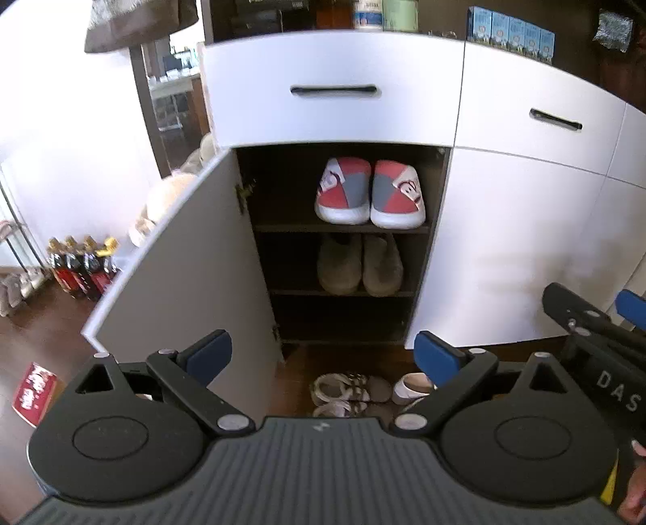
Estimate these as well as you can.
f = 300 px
Q: does the point at 546,385 sit closer to the lens than the point at 205,183 does
A: yes
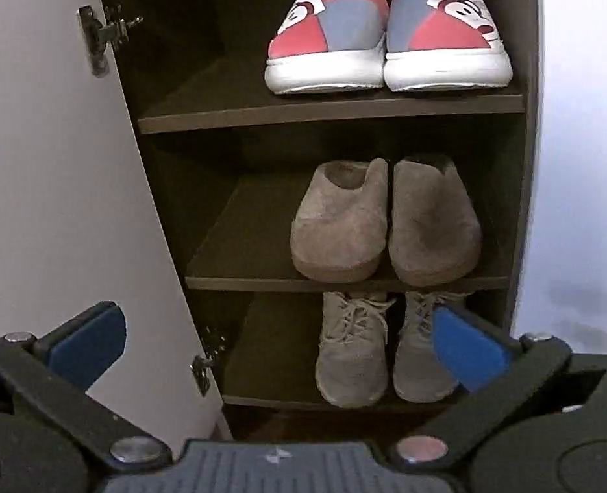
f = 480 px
Q: does the point at 222,26 sit closer to the lens than the point at 596,209 does
A: no
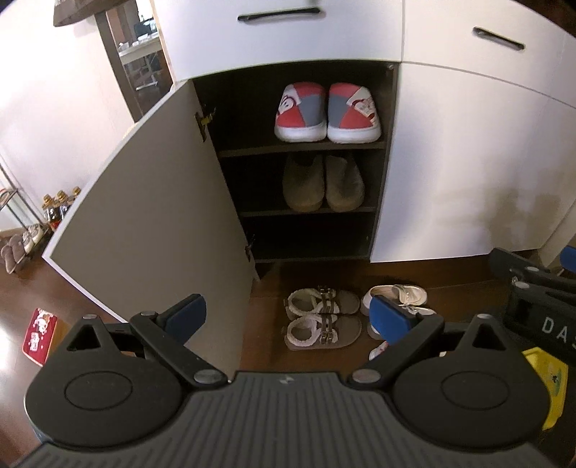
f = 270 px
Q: does the point at 486,211 sit closer to the lens than the point at 376,90 does
A: no
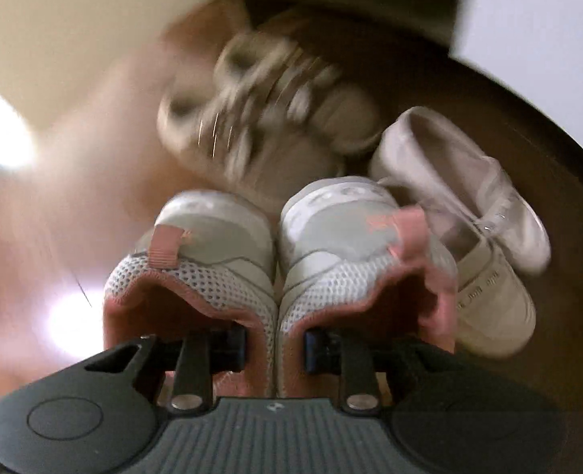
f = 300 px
Q: does the point at 475,46 sit closer to the lens than the point at 380,78 does
A: yes
